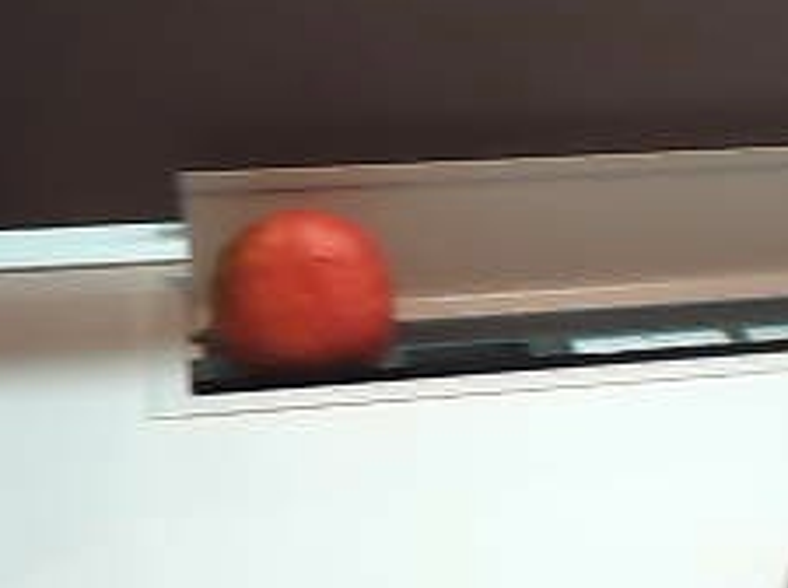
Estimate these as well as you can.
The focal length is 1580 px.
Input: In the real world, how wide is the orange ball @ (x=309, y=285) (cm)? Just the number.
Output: 6.8
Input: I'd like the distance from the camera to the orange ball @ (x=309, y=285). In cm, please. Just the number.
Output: 58.8
